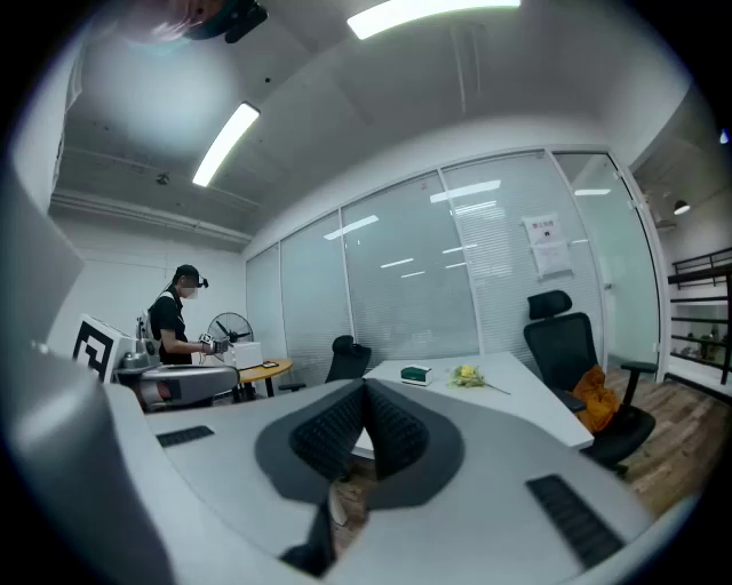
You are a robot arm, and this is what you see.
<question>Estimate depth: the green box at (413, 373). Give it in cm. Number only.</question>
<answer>87.4</answer>
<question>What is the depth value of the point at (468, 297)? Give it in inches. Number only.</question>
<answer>47.7</answer>
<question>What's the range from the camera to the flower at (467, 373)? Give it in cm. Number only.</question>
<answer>73.2</answer>
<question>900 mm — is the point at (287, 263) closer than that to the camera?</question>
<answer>Nope.</answer>
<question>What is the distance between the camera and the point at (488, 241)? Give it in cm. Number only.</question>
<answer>115.7</answer>
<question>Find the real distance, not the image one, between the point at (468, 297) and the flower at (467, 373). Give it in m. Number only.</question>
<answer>0.660</answer>
